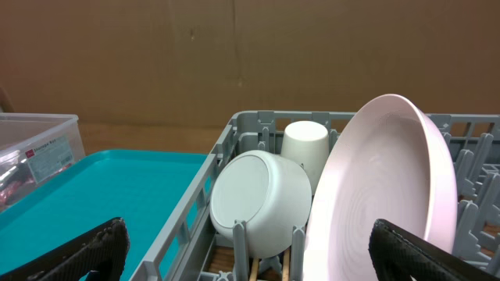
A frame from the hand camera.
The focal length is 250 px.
By how much, and which way, is the cup at pixel <305, 147> off to the side of the gripper? 0.070 meters to the right
Tell me the sideways distance I'd have to cover to line up with the teal tray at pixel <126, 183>. 0.217 meters to the left
Estimate the left/right move needed to align the gripper with the grey dish rack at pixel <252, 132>. 0.007 meters to the right
How far does the arm still need to advance before the fingertips are even with the grey dish rack? 0.362 meters
